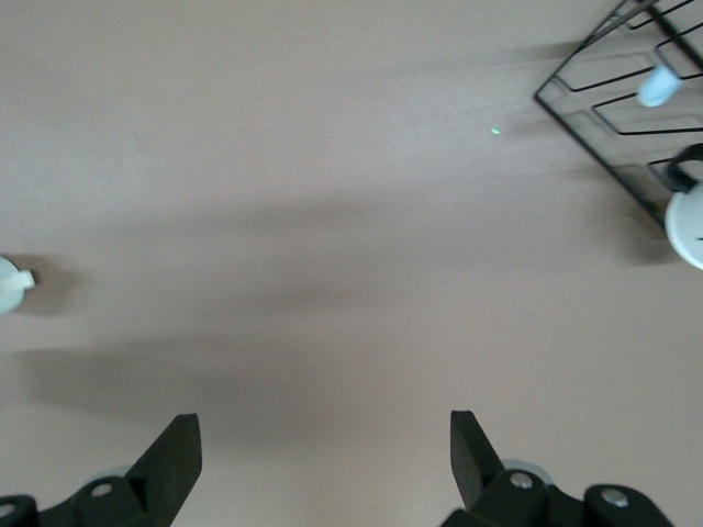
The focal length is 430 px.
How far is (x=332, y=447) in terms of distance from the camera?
55.6 cm

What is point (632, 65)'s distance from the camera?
1.405ft

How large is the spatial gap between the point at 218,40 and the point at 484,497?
49.5cm

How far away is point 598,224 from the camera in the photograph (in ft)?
1.536

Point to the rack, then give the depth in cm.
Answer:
(615, 104), 43.9 cm

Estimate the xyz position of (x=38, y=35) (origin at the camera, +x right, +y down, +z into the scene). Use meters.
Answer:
(-0.348, -0.253, 0.465)

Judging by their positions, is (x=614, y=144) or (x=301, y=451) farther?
(x=301, y=451)

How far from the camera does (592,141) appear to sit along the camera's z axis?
45.0 centimetres

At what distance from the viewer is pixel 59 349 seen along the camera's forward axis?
1.812 ft

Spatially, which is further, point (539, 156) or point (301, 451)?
point (301, 451)

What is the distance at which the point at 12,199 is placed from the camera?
0.510 m

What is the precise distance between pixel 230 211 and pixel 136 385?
271 millimetres

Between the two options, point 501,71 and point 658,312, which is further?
point 658,312

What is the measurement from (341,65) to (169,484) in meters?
0.430

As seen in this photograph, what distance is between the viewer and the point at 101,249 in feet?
1.697

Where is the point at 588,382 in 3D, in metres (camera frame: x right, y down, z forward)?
(0.283, 0.142, 0.510)

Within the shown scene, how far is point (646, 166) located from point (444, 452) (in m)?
0.411

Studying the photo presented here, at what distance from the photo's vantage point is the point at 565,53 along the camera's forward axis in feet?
1.418
